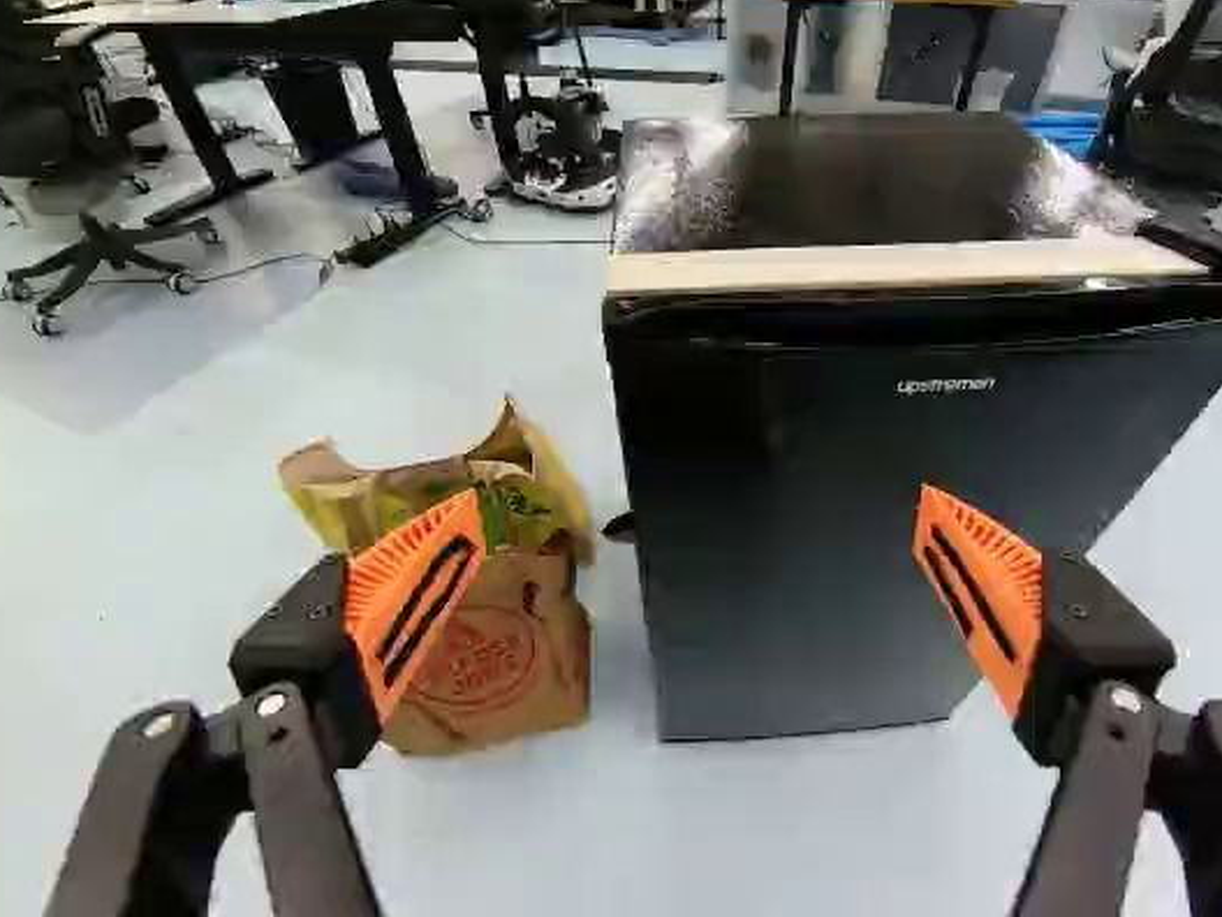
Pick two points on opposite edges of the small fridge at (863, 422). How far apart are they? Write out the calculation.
Physical size ≈ 44.5 cm
Edge pixels: (621, 434), (1204, 406)
Apparent size = √((1204 - 621)² + (434 - 406)²) = 584 px
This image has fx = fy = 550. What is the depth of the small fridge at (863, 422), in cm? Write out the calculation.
Distance from the camera = focal length · physical size / apparent size = 550 · 44.5 / 584 = 41.9 cm
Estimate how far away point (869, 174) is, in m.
0.513
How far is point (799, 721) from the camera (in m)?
0.814
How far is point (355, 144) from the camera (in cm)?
295.9
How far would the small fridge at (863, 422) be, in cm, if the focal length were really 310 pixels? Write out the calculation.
Distance from the camera = focal length · physical size / apparent size = 310 · 44.5 / 584 = 23.6 cm
